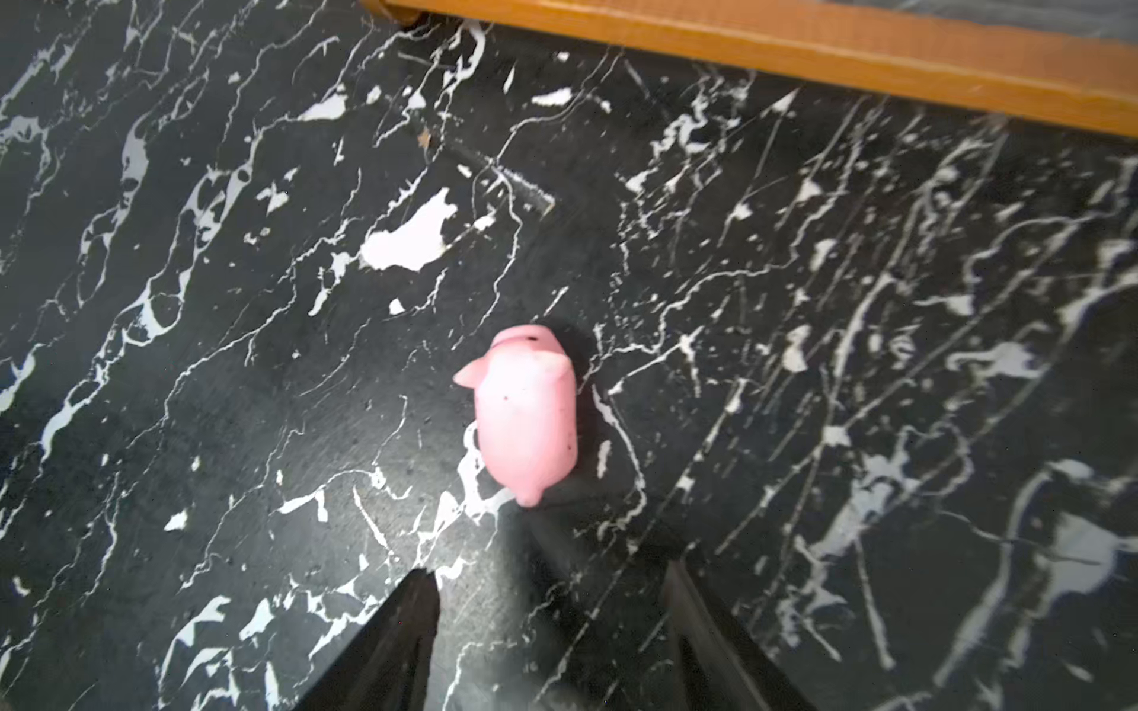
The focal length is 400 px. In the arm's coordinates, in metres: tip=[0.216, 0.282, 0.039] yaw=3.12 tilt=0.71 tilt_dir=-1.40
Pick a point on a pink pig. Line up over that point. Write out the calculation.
Pink pig: at (519, 378)
Where the gripper would land: (569, 558)
Gap right in the image: about -0.009 m
Gap up in the image: about 0.047 m
Image right, in the arm's axes = (cos(yaw), sin(yaw)) = (cos(3.12), sin(3.12)) = (-1.000, 0.022)
Image up, in the arm's axes = (-sin(yaw), cos(yaw)) = (-0.022, -1.000)
Move = gap right * image right + gap up * image up = -0.009 * (-1.000, 0.022) + 0.047 * (-0.022, -1.000) = (0.008, -0.047) m
Goal = tip + move = (0.216, 0.282) + (0.008, -0.047) = (0.224, 0.235) m
Distance to move = sqrt(0.008^2 + (-0.047)^2) = 0.048 m
Lined up before moving (within 0.02 m)? 0.048 >= 0.02, so no
